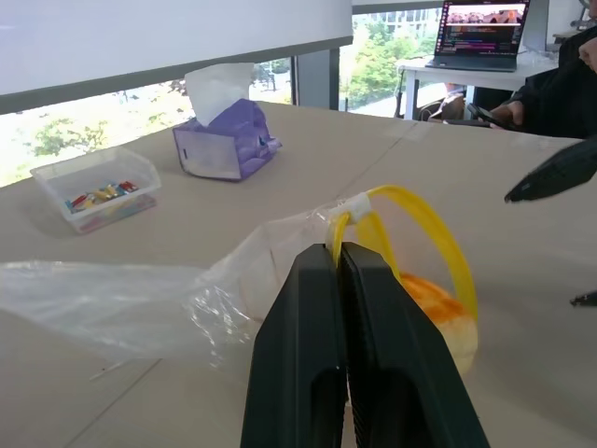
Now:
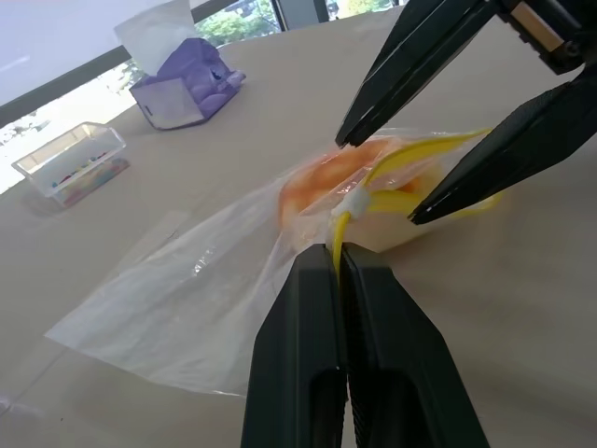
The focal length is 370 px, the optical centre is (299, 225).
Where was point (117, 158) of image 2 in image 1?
[147, 195]
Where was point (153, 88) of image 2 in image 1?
[199, 135]
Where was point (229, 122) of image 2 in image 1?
[267, 190]
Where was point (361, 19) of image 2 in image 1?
[387, 123]
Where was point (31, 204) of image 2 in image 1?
[35, 215]
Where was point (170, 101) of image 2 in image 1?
[212, 152]
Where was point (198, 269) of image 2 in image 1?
hidden
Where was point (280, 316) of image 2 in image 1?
on the gripper
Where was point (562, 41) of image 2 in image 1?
out of view
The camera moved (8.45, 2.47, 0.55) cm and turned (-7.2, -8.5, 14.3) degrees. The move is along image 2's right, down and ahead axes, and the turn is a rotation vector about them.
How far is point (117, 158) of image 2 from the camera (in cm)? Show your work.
In image 1: (147, 195)
Lens distortion: small
Without the rotation = (147, 195) rotated by (7.2, 8.5, -14.3) degrees = (198, 181)
Parallax in x = 198 - 117 = 81 px
Pixels from centre = 198 - 299 = -101 px
Depth = (focal length * move right - pixels from centre * move ahead) / parallax = (370 * 8.45 - (-101) * 0.55) / 81 = (3126.5 - (-55.55)) / 81 = 3182.05 / 81 = 39.3 cm
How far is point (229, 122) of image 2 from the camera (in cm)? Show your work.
In image 1: (267, 190)
Lens distortion: small
Without the rotation = (267, 190) rotated by (7.2, 8.5, -14.3) degrees = (308, 145)
Parallax in x = 308 - 229 = 79 px
Pixels from centre = 308 - 299 = 9 px
Depth = (focal length * move right - pixels from centre * move ahead) / parallax = (370 * 8.45 - 9 * 0.55) / 79 = (3126.5 - 4.95) / 79 = 3121.55 / 79 = 39.5 cm
